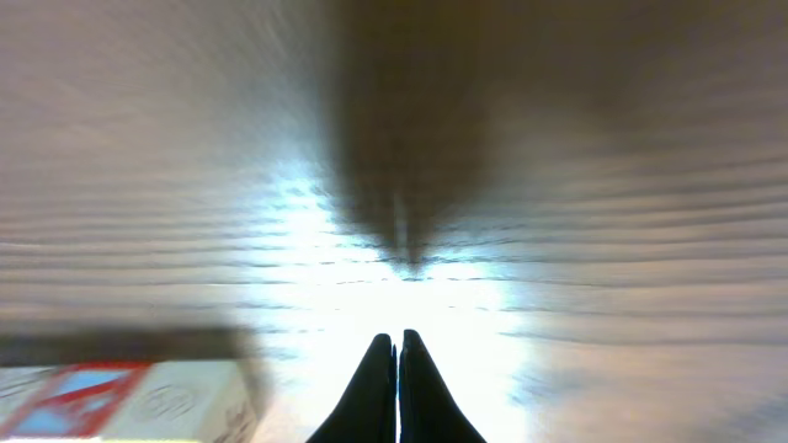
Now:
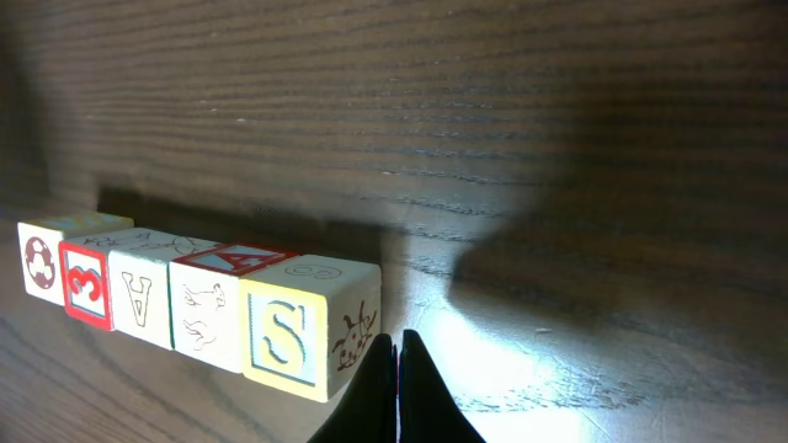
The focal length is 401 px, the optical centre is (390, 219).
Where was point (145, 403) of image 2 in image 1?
out of view
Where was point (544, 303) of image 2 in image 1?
hidden
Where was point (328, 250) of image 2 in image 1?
[180, 355]
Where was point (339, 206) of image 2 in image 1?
[177, 317]
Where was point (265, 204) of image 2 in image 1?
[90, 324]
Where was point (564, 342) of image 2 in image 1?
hidden
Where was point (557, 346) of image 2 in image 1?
hidden
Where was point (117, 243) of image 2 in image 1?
out of view
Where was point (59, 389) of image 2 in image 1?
out of view
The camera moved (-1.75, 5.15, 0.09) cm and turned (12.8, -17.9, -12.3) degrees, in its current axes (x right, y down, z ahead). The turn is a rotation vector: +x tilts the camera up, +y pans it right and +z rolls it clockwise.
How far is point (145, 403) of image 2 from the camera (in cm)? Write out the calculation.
In image 1: out of view, so can't triangulate
Depth ≈ 19.0 cm
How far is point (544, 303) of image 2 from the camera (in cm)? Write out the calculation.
In image 1: hidden, so can't triangulate
Depth ≈ 10.5 cm
